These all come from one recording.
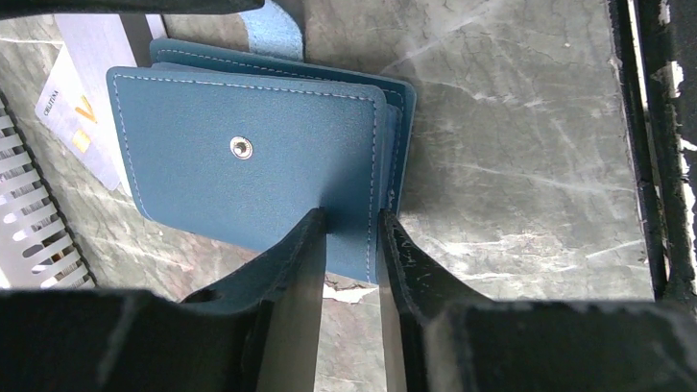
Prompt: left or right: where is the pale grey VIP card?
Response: Left.

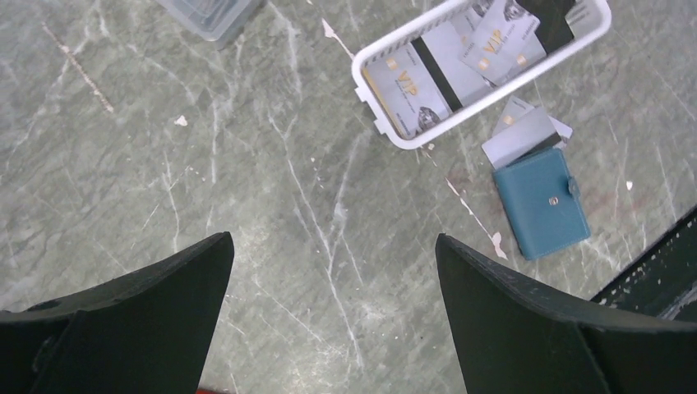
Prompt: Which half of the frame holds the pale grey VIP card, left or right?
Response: Right.

